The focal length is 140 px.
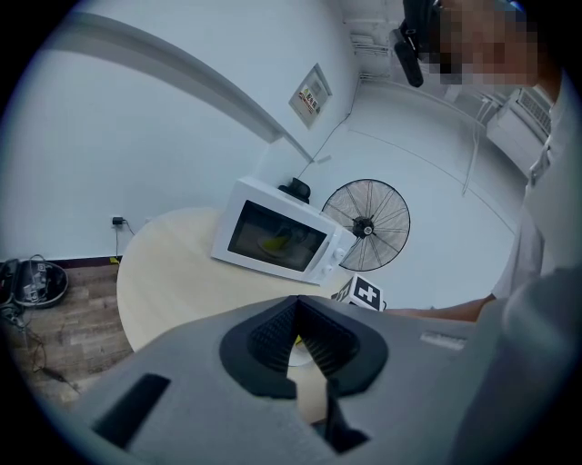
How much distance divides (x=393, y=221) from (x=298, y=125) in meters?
1.236

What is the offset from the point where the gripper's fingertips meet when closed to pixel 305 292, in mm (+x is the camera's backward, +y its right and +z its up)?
(-360, 33, -172)

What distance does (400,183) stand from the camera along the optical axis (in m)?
1.271

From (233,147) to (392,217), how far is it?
4.633ft

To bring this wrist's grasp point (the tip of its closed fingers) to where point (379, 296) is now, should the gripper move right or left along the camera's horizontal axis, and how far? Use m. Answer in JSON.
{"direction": "right", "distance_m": 0.141}

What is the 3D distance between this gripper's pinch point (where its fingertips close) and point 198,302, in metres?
0.279

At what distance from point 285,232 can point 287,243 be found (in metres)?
0.043

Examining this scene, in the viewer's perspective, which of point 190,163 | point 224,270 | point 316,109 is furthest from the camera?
point 316,109

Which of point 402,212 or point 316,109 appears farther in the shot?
point 316,109

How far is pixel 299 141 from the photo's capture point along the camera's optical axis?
1.296 m

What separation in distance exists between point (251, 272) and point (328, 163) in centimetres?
171.6

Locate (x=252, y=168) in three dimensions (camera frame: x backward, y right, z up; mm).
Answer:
(-1238, -401, 608)

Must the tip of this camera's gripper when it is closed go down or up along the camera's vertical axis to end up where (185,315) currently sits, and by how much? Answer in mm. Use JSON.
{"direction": "down", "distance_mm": 116}

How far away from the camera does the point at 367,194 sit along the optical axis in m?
1.005

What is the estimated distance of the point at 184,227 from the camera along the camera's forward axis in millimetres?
436

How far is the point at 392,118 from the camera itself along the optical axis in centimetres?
123.8

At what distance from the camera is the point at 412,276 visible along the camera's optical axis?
1.219 metres

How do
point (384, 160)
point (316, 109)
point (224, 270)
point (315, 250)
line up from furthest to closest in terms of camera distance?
point (384, 160), point (316, 109), point (315, 250), point (224, 270)

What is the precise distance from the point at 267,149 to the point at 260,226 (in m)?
1.180

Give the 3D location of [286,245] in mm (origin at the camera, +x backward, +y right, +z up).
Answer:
(-426, -21, -46)

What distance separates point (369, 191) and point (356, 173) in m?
0.666

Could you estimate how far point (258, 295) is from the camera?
362 millimetres

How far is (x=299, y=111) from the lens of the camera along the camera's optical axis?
1062mm

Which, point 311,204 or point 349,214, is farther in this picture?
point 311,204

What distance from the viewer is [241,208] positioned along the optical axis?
1.121 feet

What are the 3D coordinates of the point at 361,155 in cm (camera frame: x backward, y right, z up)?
(-147.1, 83.5, 92.9)

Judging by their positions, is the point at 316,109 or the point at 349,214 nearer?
the point at 349,214
